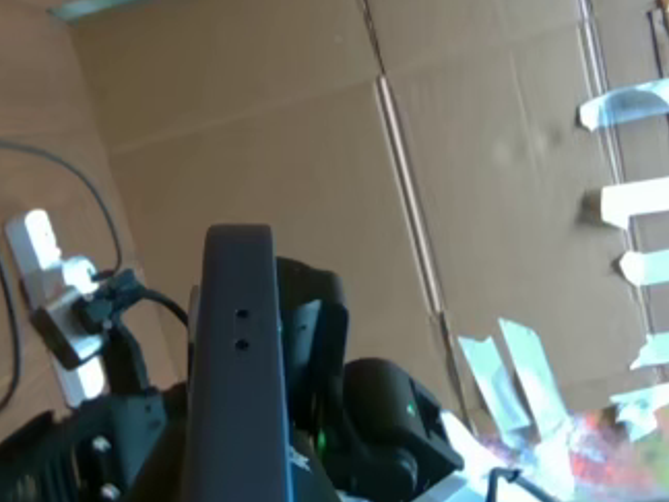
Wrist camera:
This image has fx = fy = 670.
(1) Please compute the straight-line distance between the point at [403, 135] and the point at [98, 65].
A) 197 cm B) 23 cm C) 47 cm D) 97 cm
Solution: C
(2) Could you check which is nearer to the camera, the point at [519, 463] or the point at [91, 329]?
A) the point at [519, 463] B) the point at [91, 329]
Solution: B
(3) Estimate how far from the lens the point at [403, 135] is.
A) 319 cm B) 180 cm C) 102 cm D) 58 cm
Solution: C
